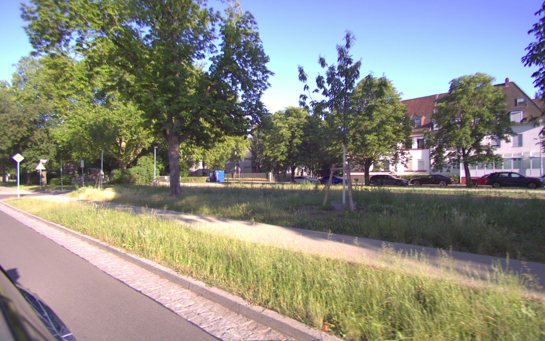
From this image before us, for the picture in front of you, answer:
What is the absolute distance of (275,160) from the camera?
1547 inches

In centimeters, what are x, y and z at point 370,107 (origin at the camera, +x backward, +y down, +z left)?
(-868, -184, -313)

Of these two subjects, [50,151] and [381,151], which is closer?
[381,151]

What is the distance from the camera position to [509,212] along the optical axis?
681 centimetres

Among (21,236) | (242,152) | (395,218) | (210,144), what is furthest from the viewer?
(242,152)

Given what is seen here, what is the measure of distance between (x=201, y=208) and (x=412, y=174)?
41.6 metres

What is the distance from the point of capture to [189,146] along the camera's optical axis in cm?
1877

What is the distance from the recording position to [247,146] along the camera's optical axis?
2406 inches

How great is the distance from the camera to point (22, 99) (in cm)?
3178

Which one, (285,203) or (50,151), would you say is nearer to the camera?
(285,203)

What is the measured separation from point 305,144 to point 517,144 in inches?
1055

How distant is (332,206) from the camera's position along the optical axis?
877 cm

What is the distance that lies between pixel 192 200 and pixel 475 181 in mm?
34316

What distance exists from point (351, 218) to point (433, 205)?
2.59 m

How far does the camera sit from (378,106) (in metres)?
8.59

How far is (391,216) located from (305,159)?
30754 millimetres

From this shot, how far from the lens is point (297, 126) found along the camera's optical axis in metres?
38.7

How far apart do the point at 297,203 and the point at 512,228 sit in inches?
256

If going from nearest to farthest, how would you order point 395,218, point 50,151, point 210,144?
point 395,218 < point 210,144 < point 50,151

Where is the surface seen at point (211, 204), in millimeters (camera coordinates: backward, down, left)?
(-12221, 1466, 2472)

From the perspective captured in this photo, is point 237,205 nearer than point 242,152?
Yes

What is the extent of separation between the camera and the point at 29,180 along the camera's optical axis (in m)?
42.4

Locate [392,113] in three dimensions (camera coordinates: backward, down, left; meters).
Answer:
(-31.48, -6.06, -13.86)
